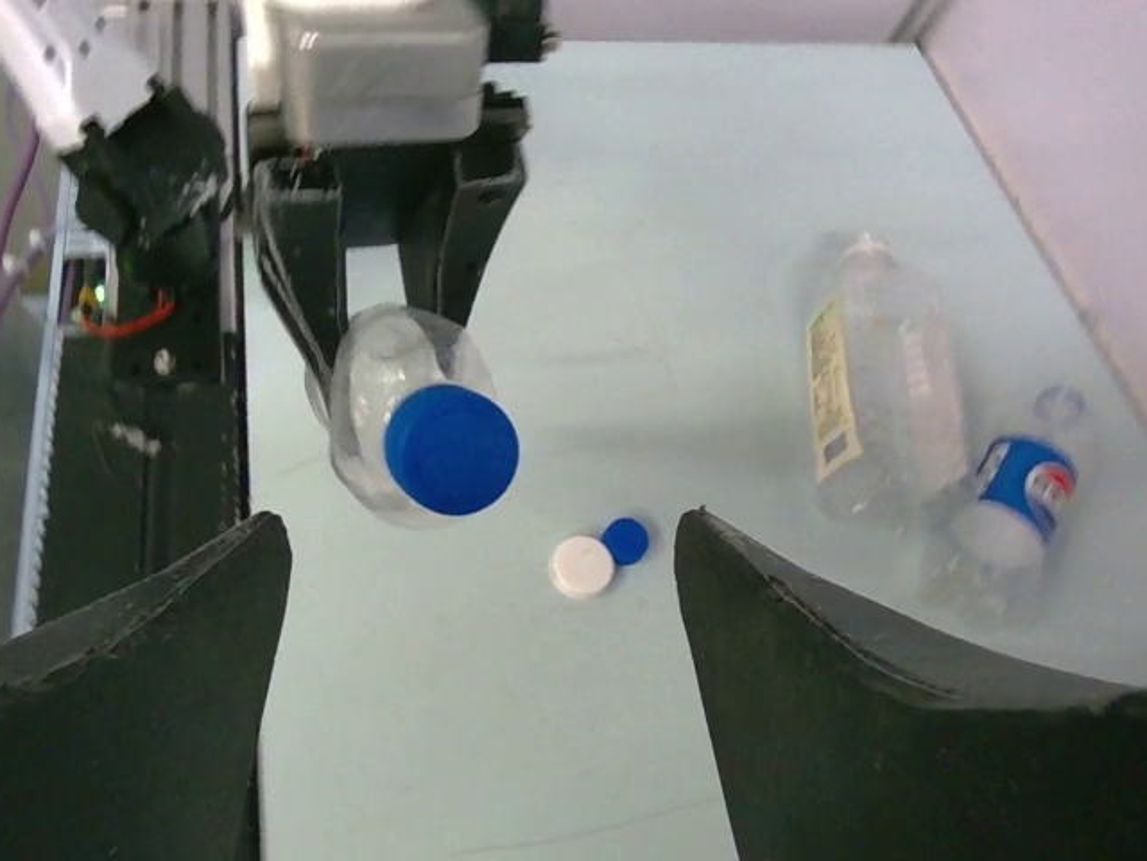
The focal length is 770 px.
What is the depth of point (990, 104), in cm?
76.4
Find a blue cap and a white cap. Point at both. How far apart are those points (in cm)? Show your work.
Blue cap: pixel (452, 438), depth ≈ 18.0 cm
White cap: pixel (579, 556), depth ≈ 50.1 cm
Offset across the image ≈ 10.6 cm
Depth offset = 50.1 − 18.0 = 32.1 cm
Straight-line distance = √(offset across the image² + depth offset²) = √(10.6² + 32.1²) = 33.8 cm
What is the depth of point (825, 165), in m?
0.72
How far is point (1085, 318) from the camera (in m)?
0.68
